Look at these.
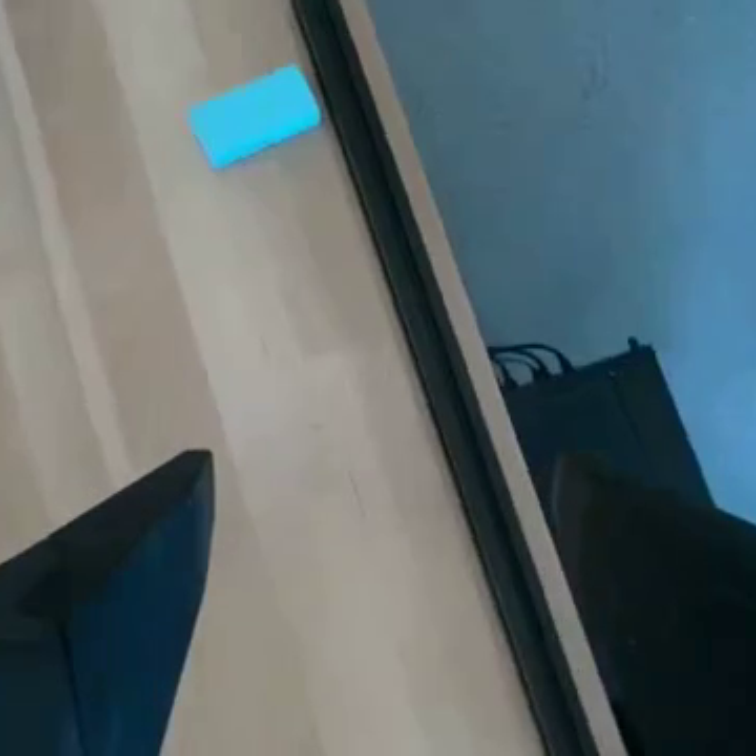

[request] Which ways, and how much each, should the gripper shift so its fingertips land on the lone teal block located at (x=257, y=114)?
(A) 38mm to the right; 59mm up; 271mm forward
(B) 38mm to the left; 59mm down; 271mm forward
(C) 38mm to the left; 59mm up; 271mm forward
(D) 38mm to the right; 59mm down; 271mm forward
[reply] (C)
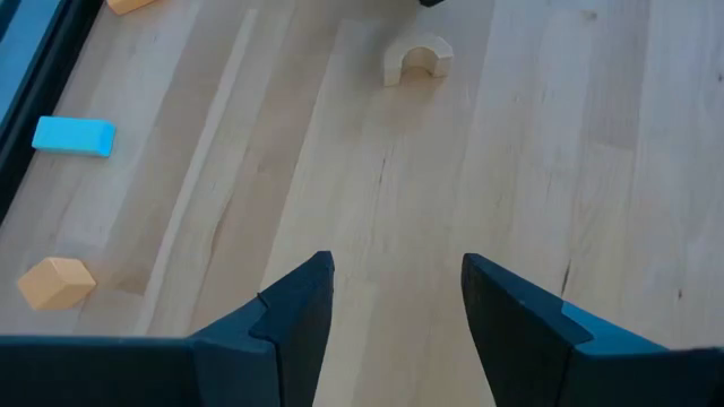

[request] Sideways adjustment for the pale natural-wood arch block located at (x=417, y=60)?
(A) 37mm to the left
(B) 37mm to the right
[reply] (B)
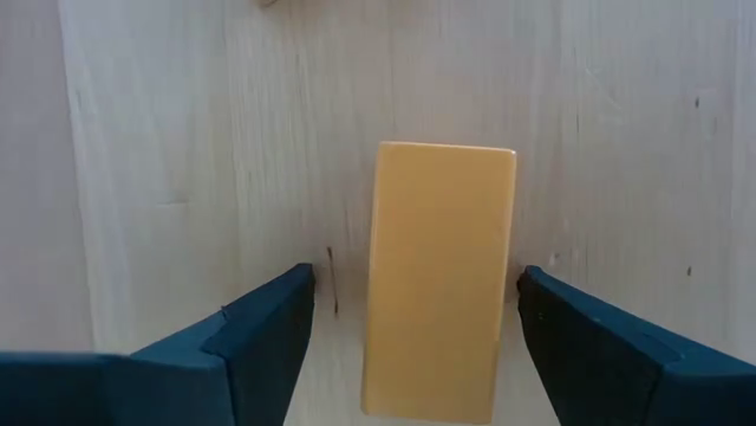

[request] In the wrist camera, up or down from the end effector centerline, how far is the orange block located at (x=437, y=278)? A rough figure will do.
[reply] 14mm up
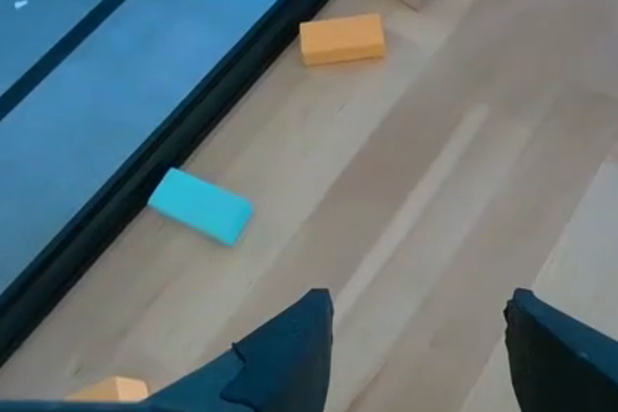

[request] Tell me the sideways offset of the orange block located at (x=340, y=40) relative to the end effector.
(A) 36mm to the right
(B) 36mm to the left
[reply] (B)
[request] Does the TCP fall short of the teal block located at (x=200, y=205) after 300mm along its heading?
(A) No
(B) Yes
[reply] (A)
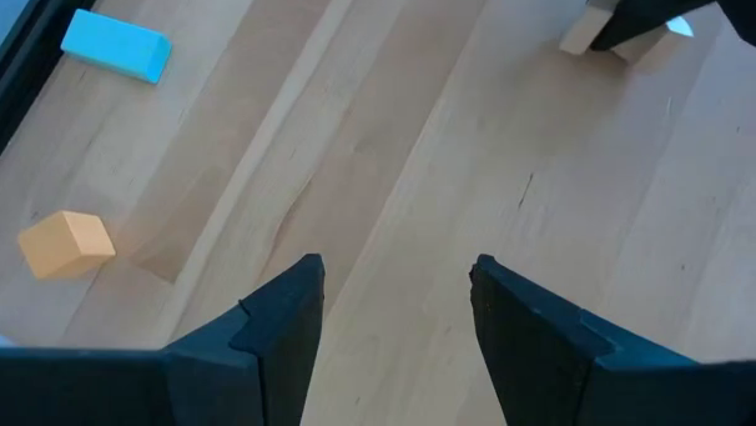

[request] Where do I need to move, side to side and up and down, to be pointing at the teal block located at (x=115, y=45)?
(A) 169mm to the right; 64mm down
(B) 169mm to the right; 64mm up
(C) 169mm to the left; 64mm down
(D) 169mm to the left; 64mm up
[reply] (D)
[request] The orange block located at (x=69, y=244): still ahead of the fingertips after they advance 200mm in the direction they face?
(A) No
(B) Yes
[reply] (A)
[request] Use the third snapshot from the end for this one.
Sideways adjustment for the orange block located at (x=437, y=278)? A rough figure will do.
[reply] 2mm to the right
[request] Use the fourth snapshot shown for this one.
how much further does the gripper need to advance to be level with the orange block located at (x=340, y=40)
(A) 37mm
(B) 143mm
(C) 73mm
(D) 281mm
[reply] (D)
